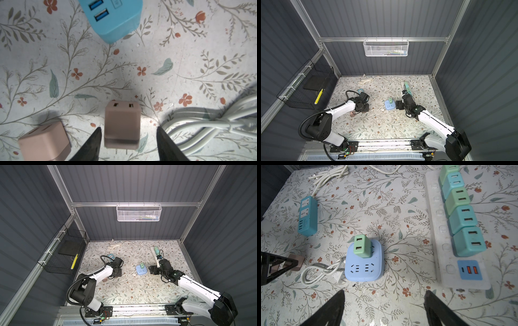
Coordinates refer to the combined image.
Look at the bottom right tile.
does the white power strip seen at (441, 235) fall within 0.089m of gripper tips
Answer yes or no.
no

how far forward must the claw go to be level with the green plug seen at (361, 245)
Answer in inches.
4.1in

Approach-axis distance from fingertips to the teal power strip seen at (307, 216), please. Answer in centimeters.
27.6cm

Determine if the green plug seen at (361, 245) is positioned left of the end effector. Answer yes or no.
yes

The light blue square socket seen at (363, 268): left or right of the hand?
left

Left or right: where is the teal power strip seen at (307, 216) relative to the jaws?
left

